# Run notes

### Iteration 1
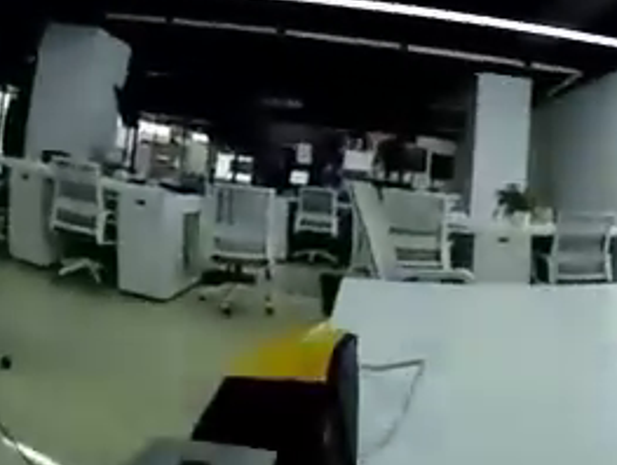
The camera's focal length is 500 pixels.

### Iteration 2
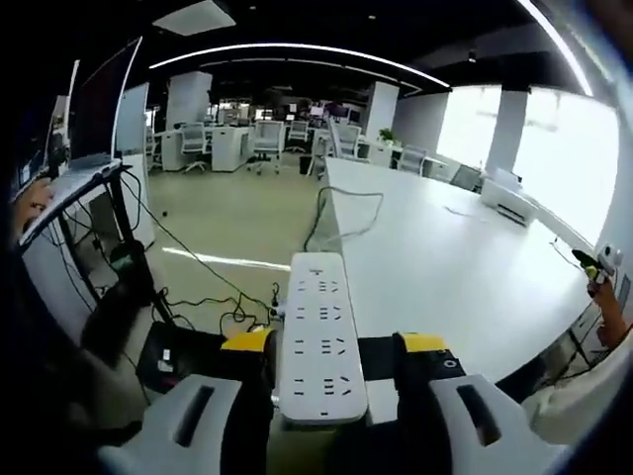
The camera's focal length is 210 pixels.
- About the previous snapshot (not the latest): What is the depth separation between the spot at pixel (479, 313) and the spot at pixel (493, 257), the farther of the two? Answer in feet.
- about 7.3 ft
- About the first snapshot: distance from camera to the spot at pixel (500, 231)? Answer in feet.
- about 10.3 ft
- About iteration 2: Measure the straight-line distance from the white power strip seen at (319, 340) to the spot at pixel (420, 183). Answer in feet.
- about 3.5 ft
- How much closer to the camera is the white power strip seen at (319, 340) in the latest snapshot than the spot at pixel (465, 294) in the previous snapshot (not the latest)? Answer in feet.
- 3.0 ft
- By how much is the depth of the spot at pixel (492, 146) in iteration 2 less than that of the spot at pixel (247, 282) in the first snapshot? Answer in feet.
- 6.8 ft
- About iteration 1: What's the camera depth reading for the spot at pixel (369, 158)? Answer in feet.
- about 19.0 ft
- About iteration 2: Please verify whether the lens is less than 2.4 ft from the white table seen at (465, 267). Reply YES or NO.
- YES
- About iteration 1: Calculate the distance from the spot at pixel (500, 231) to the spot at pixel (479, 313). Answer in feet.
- about 8.0 ft
